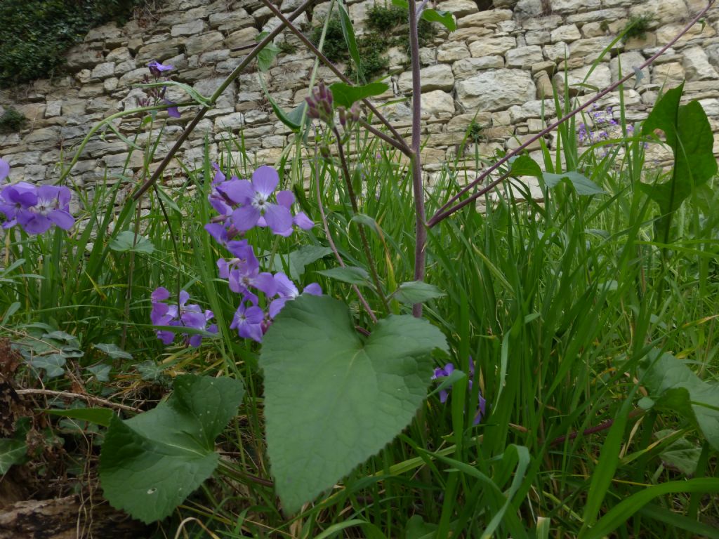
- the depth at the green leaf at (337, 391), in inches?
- About 9.8 inches from the camera.
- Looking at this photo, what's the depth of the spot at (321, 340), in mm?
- I'd estimate 272 millimeters.
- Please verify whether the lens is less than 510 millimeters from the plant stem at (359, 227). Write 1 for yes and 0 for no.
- 1
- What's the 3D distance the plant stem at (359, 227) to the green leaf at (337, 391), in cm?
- Around 10.3 centimeters, point to point.
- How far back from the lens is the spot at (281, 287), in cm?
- Somewhere near 34.1 centimeters.
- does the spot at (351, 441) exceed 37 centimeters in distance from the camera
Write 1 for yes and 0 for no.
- 0
